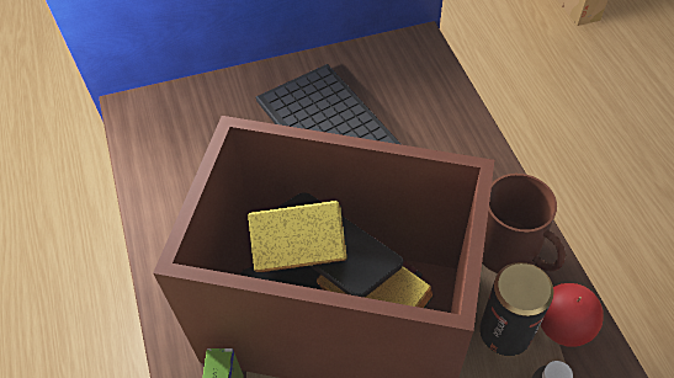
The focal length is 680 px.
what is distance of the mug seen at (524, 212) to the camera
(1) 896 mm
(2) 541 mm

1

How far is point (515, 337) from me, looking through this camera?
(1) 461 mm
(2) 765 mm
(3) 278 mm

2

What is the depth value of point (244, 232)?
(1) 1370 mm
(2) 872 mm

2

How far from the mug seen at (524, 212) is point (244, 232)?
(1) 368 mm
(2) 602 mm

1

Between point (264, 291) and point (33, 122), which is at greater depth?
(1) point (264, 291)
(2) point (33, 122)

2

What distance is there between point (656, 344) and point (194, 358)?
(1) 1379 mm
(2) 891 mm

1

Which has more distance from the camera: point (656, 344) or point (547, 250)?
(1) point (547, 250)
(2) point (656, 344)

2

